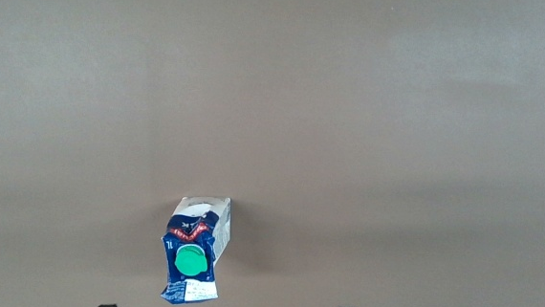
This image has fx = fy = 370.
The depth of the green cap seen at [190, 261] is 40 cm.
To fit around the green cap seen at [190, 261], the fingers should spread 3 cm.
